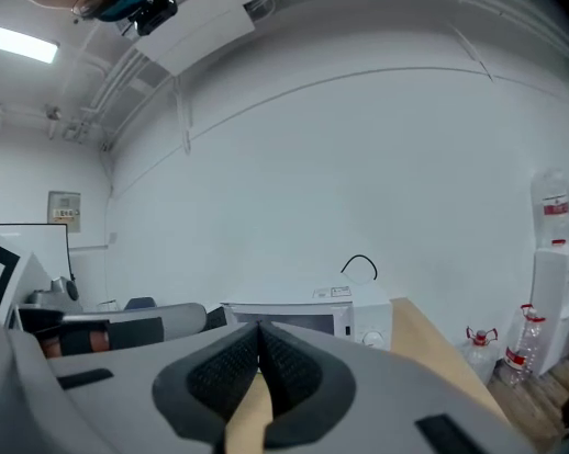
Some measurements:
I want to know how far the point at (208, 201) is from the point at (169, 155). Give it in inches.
Approx. 27.1in

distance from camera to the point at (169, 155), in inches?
Approx. 47.4in

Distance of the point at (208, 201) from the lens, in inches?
Approx. 41.5in

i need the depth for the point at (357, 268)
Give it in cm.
Approx. 57.5cm

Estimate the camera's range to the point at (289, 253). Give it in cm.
Approx. 89.5cm

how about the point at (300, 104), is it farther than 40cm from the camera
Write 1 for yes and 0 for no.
1

